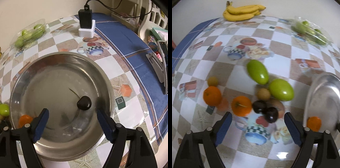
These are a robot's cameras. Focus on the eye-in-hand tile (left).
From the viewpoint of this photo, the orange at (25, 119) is 13.9 cm away.
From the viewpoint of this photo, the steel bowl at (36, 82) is 19.4 cm away.
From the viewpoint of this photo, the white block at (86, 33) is 20.8 cm away.
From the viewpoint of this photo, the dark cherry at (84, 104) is 13.8 cm away.
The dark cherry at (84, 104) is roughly 2.8 cm across.
